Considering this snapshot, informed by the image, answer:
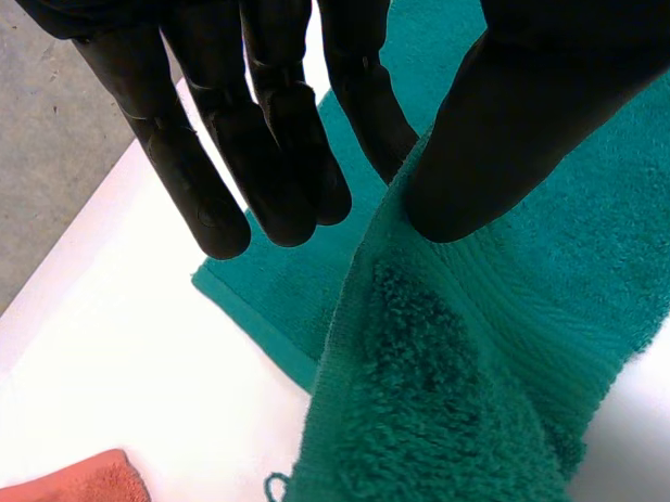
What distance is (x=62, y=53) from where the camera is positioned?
55.0cm

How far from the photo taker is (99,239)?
535mm

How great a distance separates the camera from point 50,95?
1.824ft

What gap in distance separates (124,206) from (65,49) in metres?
0.222

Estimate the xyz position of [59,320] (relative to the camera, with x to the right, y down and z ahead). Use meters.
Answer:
(-0.310, 0.078, 0.476)

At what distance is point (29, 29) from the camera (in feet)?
1.716

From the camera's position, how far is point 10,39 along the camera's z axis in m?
0.515

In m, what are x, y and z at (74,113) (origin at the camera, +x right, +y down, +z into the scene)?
(-0.356, -0.189, 0.580)

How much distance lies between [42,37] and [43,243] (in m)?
0.272

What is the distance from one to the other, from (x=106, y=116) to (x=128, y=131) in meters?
0.035

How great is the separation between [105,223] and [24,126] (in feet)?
0.547

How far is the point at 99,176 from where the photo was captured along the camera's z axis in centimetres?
62.1

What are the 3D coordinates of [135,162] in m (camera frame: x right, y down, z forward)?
(-0.278, -0.124, 0.592)

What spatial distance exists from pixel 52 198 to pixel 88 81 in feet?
0.556

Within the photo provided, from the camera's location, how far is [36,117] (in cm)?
55.4

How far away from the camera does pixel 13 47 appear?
51.9 centimetres

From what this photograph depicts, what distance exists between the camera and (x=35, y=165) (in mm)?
570

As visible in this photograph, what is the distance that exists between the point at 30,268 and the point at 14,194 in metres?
0.107
